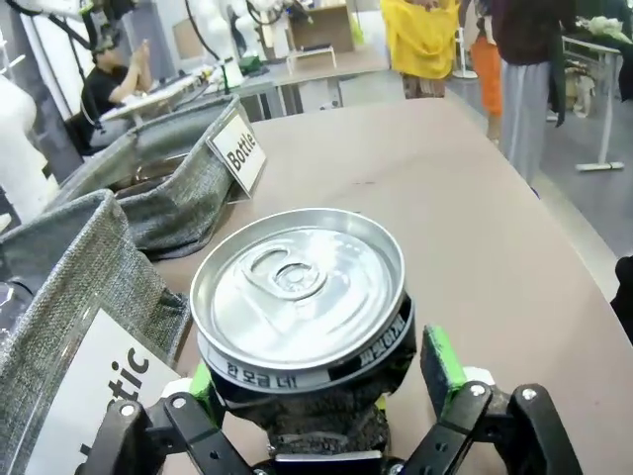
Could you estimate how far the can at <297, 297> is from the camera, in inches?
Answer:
3.3
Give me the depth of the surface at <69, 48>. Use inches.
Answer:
95.0
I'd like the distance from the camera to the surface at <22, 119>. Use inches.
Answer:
18.9
